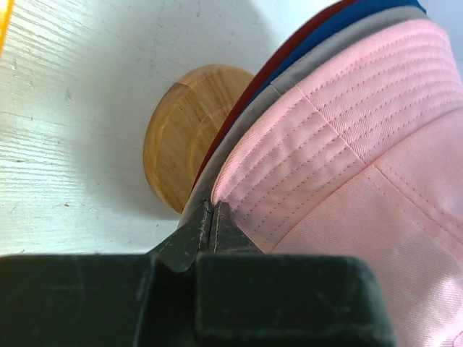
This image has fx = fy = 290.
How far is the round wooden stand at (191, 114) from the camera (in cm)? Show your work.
True size ≈ 12.3 cm
Edge pixels: (153, 189), (218, 65)
Size in pixels = √((218 - 153)² + (189 - 65)²) = 140 px
Depth = focal length × true size / size in pixels = 290 × 12.3 / 140 = 25.5 cm
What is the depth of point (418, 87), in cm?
16.2
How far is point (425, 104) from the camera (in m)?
0.17
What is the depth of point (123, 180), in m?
0.24
